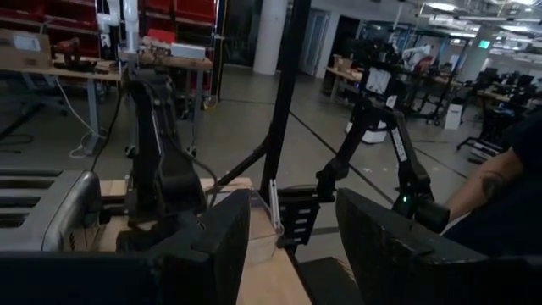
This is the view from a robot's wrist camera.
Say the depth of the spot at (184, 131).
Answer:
11.7 feet.
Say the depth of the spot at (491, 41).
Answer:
16.9 feet.
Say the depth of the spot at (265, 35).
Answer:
19.9 feet.
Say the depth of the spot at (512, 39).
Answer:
16.6 feet.
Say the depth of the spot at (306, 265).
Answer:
6.2 feet.
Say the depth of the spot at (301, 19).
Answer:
2.2 feet.
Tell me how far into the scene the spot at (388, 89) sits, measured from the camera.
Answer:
12.4 feet.
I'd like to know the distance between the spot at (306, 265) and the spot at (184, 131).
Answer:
8.0 feet.
